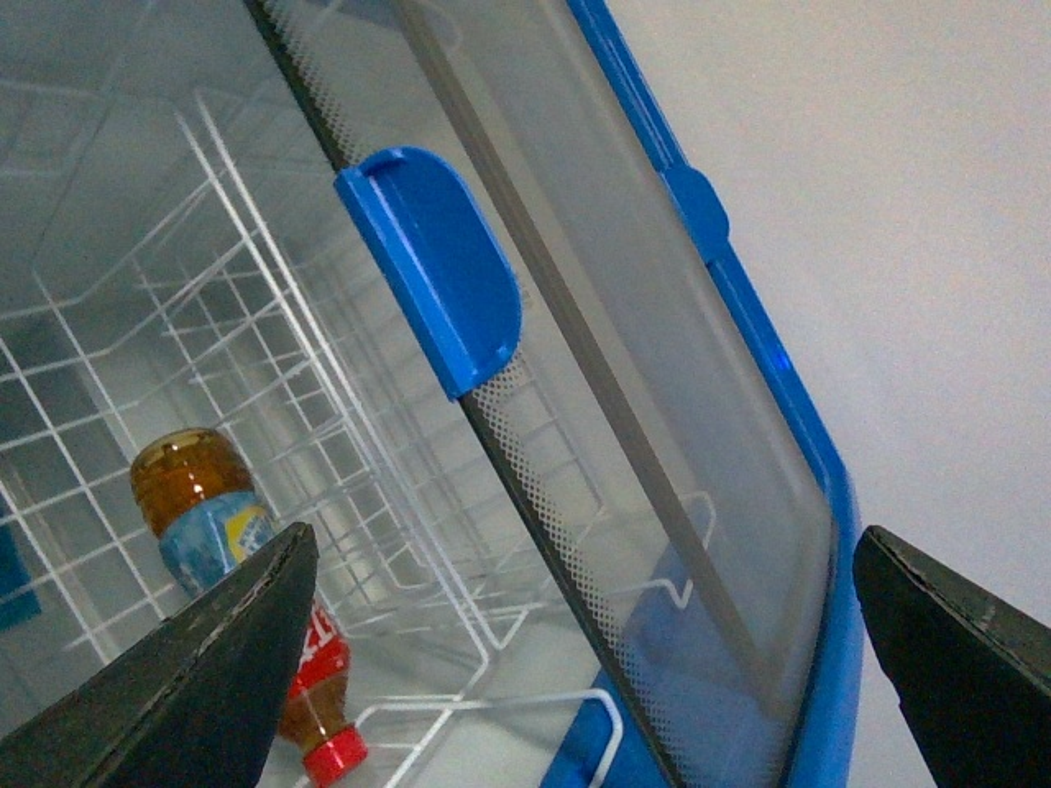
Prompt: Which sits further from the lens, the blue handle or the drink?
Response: The drink.

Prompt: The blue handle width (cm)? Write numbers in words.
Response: Four centimetres.

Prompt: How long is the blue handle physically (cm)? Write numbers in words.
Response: Eight centimetres.

